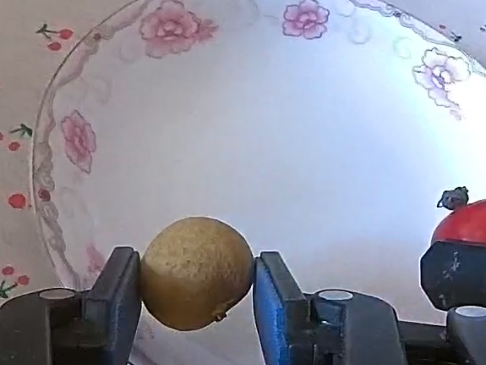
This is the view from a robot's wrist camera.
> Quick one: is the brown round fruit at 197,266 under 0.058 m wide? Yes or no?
Yes.
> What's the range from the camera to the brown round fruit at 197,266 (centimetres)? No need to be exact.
Approximately 14 cm.
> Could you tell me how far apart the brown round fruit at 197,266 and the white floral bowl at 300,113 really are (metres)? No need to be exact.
Approximately 0.12 m.
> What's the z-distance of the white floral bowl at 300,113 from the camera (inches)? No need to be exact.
Approximately 10 in.
